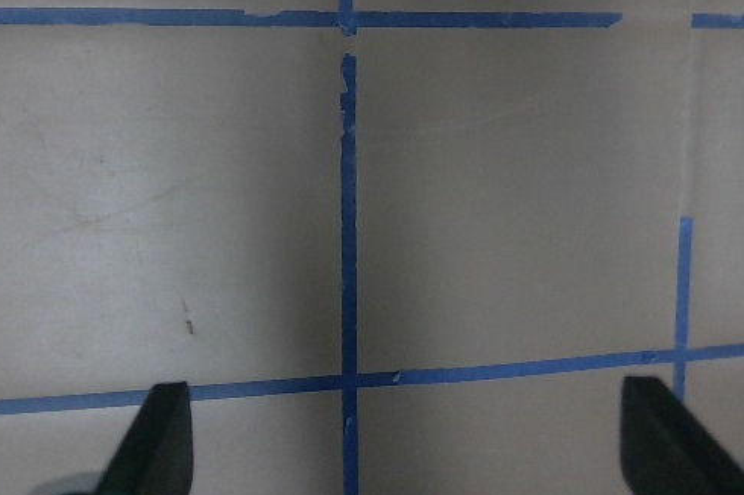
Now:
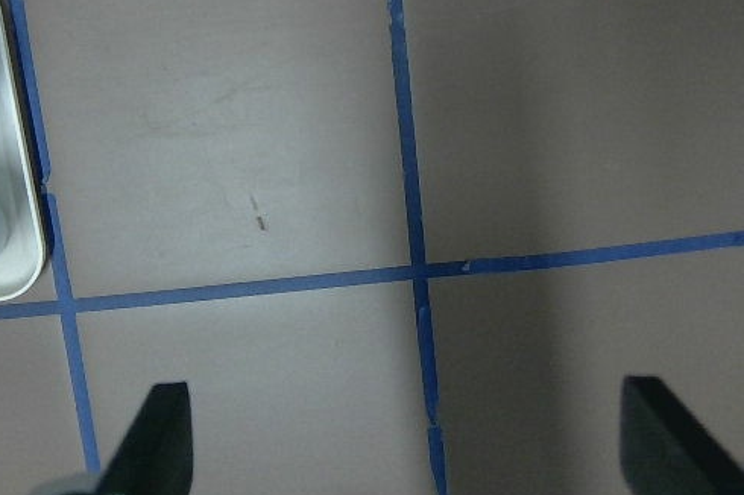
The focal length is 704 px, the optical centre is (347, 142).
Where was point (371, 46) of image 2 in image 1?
[321, 155]
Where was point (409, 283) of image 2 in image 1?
[338, 392]
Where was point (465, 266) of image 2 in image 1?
[395, 377]
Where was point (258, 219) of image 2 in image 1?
[188, 323]
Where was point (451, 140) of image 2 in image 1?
[391, 253]
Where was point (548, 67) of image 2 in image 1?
[488, 188]
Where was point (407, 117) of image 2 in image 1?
[350, 228]
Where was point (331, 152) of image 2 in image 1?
[271, 258]
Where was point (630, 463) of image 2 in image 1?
on the gripper
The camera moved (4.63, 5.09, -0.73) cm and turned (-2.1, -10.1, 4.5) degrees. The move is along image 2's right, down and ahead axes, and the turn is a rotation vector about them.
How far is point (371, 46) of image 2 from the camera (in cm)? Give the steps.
Same point in image 1: (321, 155)
Lens distortion: small
With the camera's turn undone = (321, 155) rotated by (2.1, 10.1, -4.5) degrees = (446, 126)
Parallax in y = 126 - 46 = 80 px
Pixels from centre = 126 - 142 = -16 px
Depth = (focal length · move down - pixels from centre · move ahead) / parallax = (704 · 5.09 - (-16) · (-0.73)) / 80 = (3583.36 - 11.68) / 80 = 3571.68 / 80 = 44.6 cm
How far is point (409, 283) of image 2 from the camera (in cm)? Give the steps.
Same point in image 1: (338, 392)
Lens distortion: small
With the camera's turn undone = (338, 392) rotated by (2.1, 10.1, -4.5) degrees = (481, 362)
Parallax in y = 362 - 283 = 79 px
Pixels from centre = 362 - 142 = 220 px
Depth = (focal length · move down - pixels from centre · move ahead) / parallax = (704 · 5.09 - 220 · (-0.73)) / 79 = (3583.36 - (-160.6)) / 79 = 3743.96 / 79 = 47.4 cm
